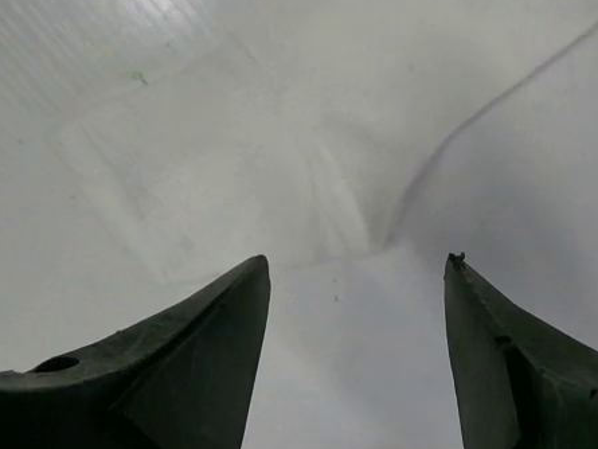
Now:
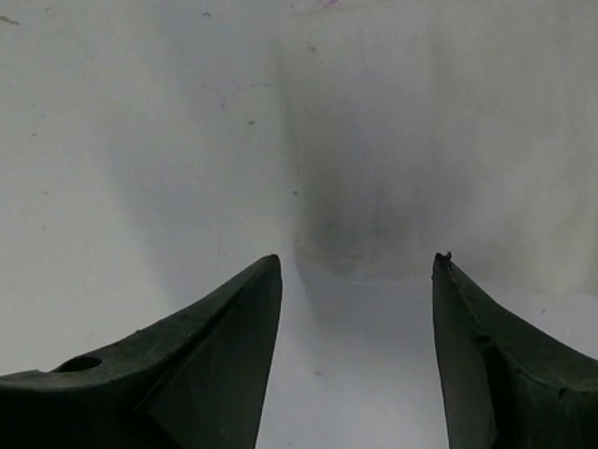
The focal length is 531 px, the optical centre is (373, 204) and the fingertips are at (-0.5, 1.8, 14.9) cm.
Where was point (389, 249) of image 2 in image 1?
[188, 259]
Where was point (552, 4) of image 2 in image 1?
[207, 70]
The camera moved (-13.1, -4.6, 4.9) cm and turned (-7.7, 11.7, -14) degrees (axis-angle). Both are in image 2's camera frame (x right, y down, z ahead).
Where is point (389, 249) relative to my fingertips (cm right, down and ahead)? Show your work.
In image 1: (188, 259)
Lens distortion: small
Corrected for the turn = (188, 259) rotated by (7.7, -11.7, 14) degrees = (56, 125)
Shift in x = 56 - 389 = -333 px
Pixels from centre = 56 - 373 = -317 px
Depth = (focal length · move right - pixels from centre · move ahead) / shift = (531 · (-13.1) - (-317) · 4.9) / (-333) = (-6956.1 - (-1553.3)) / (-333) = -5402.8 / (-333) = 16.2 cm
Right of the camera = (x - centre x) · depth / focal length = (389 - 373) · 16.2 / 531 = 0.5 cm
Down from the camera = (y - centre y) · depth / focal length = (249 - 204) · 16.2 / 531 = 1.4 cm
Offset = (right, down, depth) - fingertips = (0.5, 1.4, 16.2) - (-0.5, 1.8, 14.9) = (1.0, -0.4, 1.3) cm
Would closing now pinch that exact spot? maybe
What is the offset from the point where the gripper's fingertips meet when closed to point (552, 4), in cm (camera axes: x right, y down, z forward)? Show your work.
In image 1: (207, 70)
Lens distortion: small
Corrected for the turn = (207, 70) rotated by (7.7, -11.7, 14) degrees = (120, -81)
Shift in x = 120 - 552 = -432 px
Pixels from centre = 120 - 373 = -253 px
Depth = (focal length · move right - pixels from centre · move ahead) / shift = (531 · (-13.1) - (-253) · 4.9) / (-432) = (-6956.1 - (-1239.7)) / (-432) = -5716.4 / (-432) = 13.2 cm
Right of the camera = (x - centre x) · depth / focal length = (552 - 373) · 13.2 / 531 = 4.4 cm
Down from the camera = (y - centre y) · depth / focal length = (4 - 204) · 13.2 / 531 = -5.0 cm
Offset = (right, down, depth) - fingertips = (4.4, -5.0, 13.2) - (-0.5, 1.8, 14.9) = (4.9, -6.8, -1.7) cm
Would closing now pinch that exact spot? no
